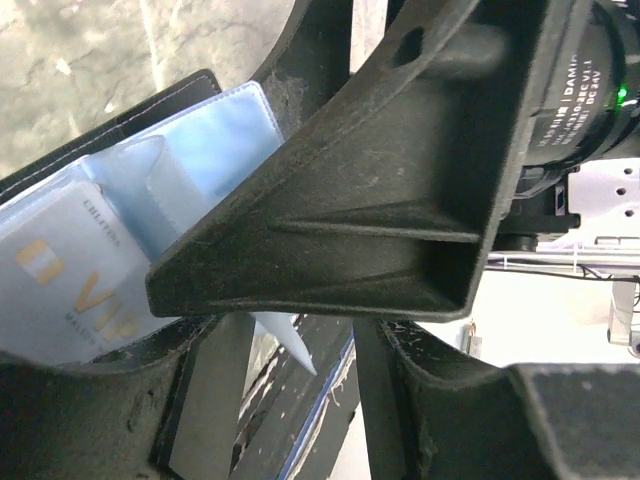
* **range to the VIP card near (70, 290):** 11.6cm
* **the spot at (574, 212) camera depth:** 32.1cm
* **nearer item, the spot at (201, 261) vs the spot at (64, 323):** the spot at (201, 261)
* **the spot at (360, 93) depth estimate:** 7.9cm
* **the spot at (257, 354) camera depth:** 21.1cm
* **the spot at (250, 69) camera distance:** 20.7cm
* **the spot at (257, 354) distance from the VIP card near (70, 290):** 11.4cm
